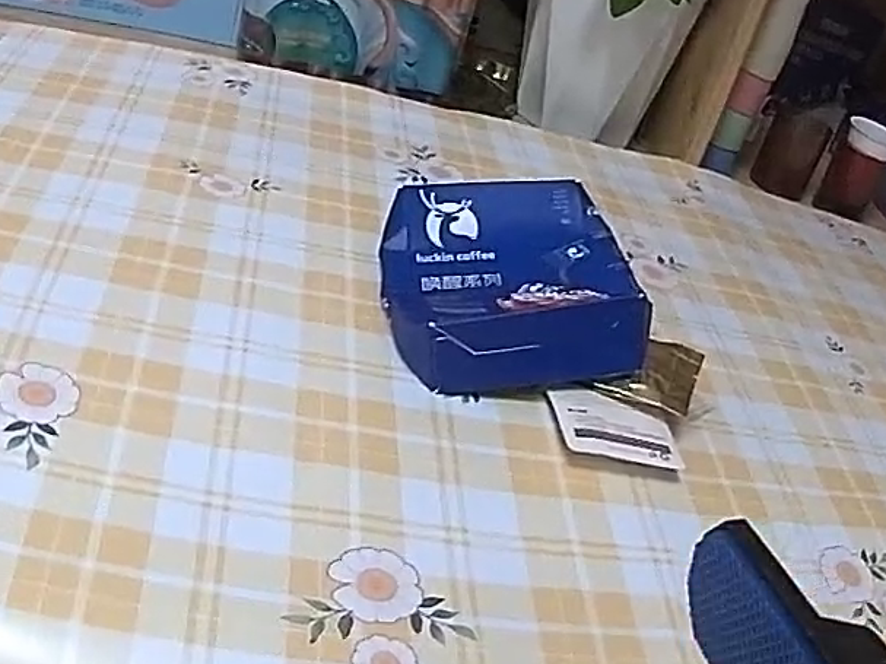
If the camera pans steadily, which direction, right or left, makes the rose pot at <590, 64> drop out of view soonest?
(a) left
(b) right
(a) left
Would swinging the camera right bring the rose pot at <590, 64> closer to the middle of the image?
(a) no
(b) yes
(b) yes
